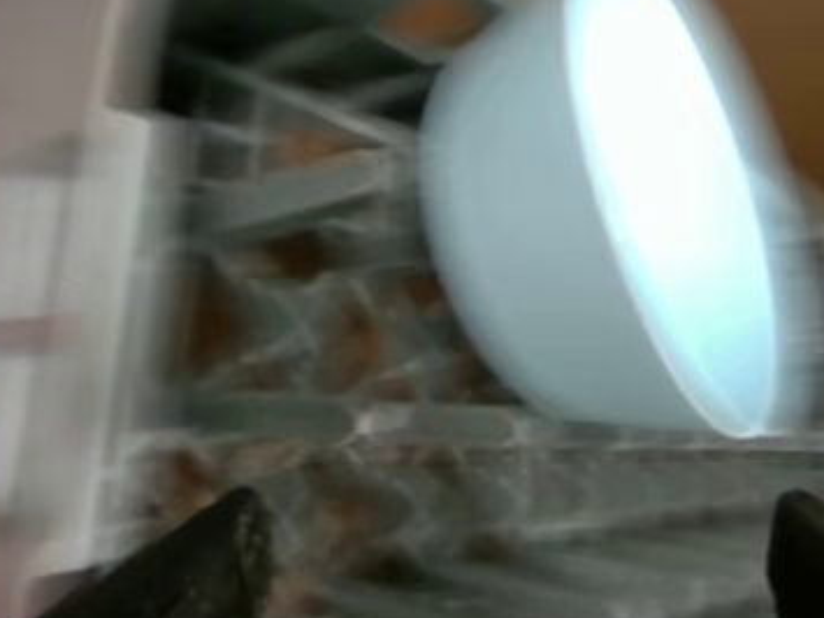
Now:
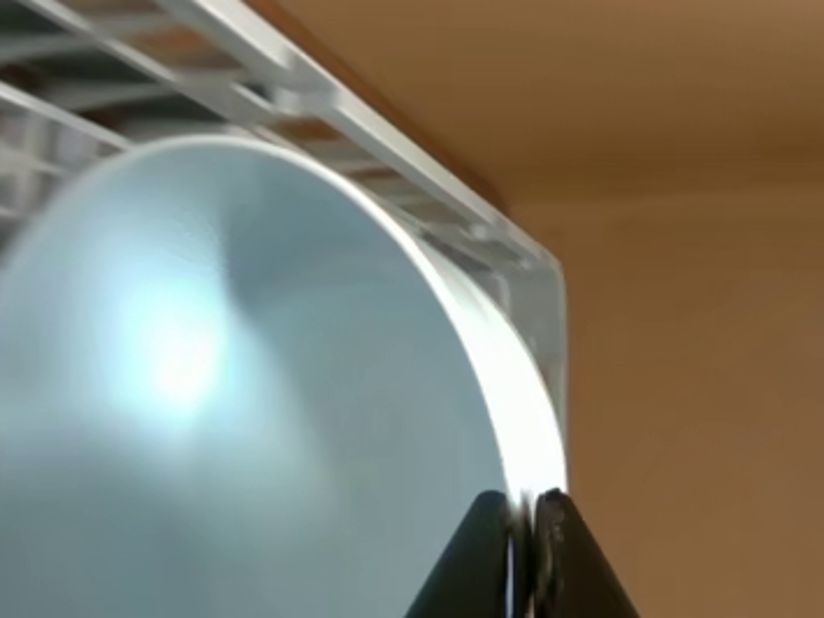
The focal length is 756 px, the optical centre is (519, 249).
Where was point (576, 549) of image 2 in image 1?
on the gripper
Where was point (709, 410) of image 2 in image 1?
out of view
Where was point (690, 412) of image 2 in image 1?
out of view
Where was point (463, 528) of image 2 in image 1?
on the gripper
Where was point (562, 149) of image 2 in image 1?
out of view
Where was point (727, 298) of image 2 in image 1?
out of view
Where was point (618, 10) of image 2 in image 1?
out of view
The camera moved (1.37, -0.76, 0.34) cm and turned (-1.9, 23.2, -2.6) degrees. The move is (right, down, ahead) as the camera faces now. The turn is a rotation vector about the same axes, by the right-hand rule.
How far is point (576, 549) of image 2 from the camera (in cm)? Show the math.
In image 1: it moves with the camera, so can't triangulate
Depth ≈ 7.4 cm
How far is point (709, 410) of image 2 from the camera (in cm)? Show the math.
In image 1: out of view, so can't triangulate
Depth ≈ 68.2 cm
